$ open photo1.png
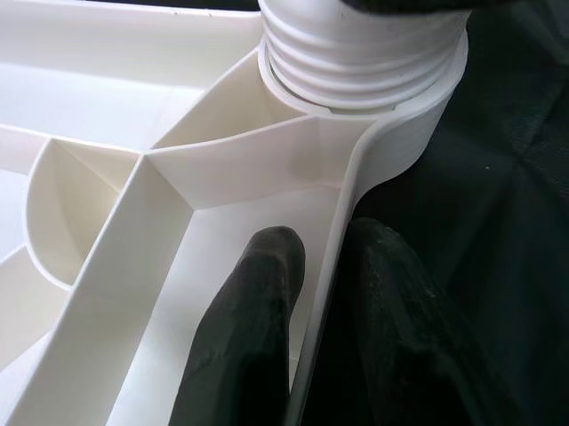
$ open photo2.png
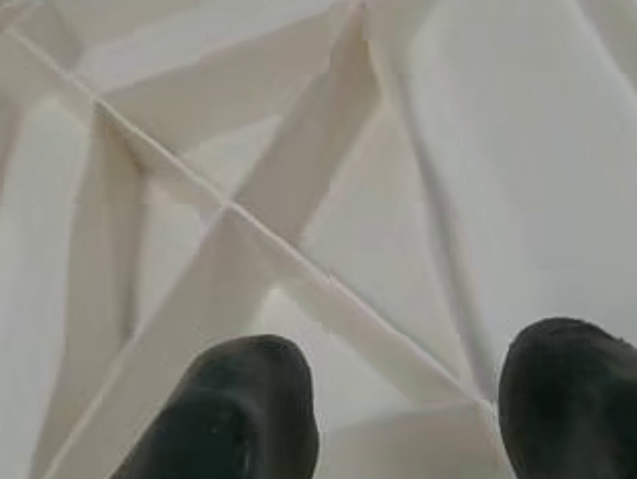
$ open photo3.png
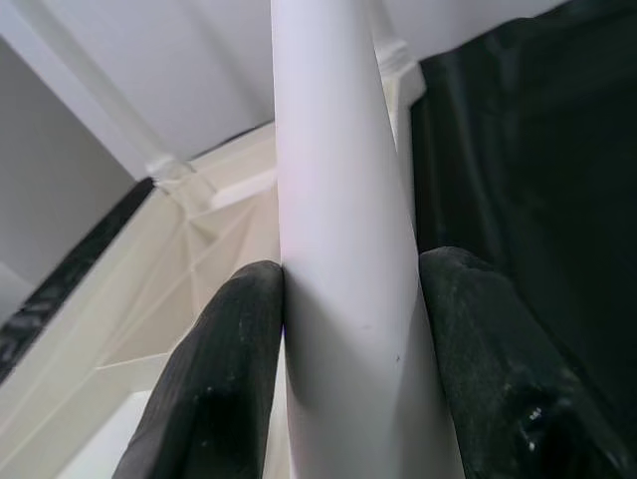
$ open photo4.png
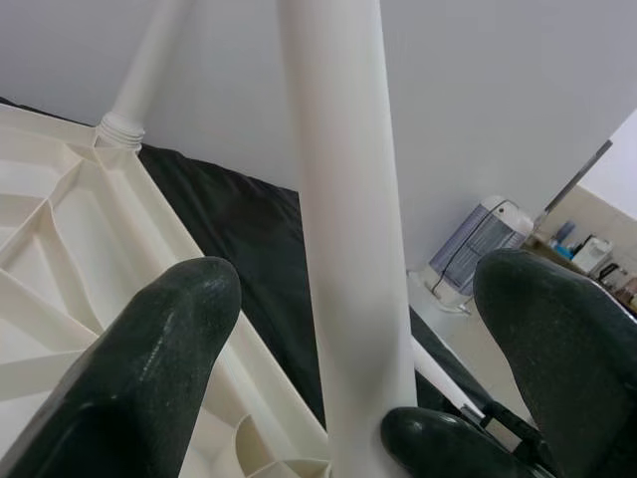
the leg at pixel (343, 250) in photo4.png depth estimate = 13.0 centimeters.
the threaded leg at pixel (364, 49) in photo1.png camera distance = 7.7 centimeters.
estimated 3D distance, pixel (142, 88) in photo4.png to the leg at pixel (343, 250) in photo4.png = 44.2 centimeters.
